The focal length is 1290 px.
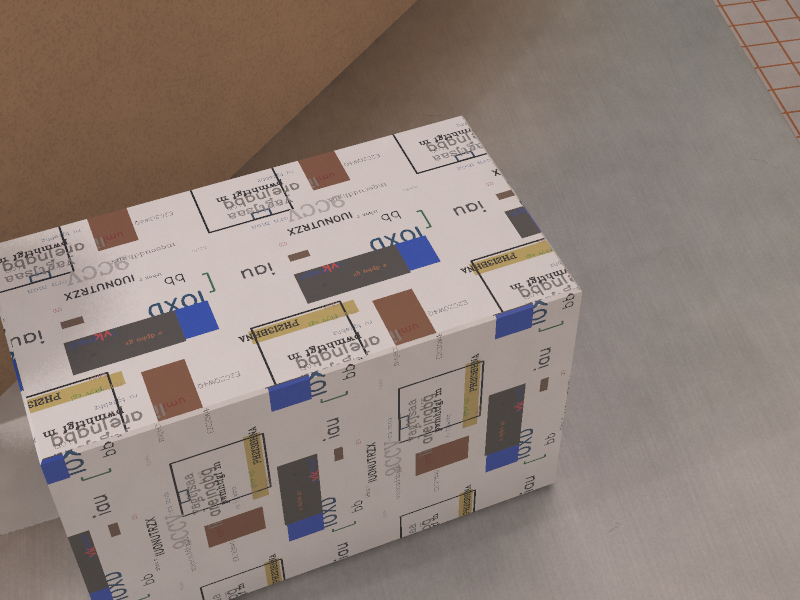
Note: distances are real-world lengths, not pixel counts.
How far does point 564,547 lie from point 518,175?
0.15 metres

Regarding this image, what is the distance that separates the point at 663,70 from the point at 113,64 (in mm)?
214

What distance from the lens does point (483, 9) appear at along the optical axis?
0.51m

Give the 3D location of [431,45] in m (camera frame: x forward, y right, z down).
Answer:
(0.491, 0.012, -0.097)

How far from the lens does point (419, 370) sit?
0.969 feet

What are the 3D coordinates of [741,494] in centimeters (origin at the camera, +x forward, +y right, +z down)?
(35.5, 9.4, 5.4)

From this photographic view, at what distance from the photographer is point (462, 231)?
31.0cm

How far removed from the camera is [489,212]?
31.5 cm

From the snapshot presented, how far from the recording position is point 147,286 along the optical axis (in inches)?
11.78

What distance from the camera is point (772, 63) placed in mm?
1568

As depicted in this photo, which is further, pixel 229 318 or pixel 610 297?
pixel 610 297

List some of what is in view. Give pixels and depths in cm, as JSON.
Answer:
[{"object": "box", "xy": [290, 364], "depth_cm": 28.3}]

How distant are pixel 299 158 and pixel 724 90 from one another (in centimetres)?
15.8

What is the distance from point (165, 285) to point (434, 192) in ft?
0.23

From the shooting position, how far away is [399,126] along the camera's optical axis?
1.507 feet

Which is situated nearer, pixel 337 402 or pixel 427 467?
pixel 337 402

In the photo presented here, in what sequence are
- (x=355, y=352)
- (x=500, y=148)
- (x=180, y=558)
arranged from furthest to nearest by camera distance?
1. (x=500, y=148)
2. (x=180, y=558)
3. (x=355, y=352)

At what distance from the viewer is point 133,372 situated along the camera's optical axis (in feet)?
0.93
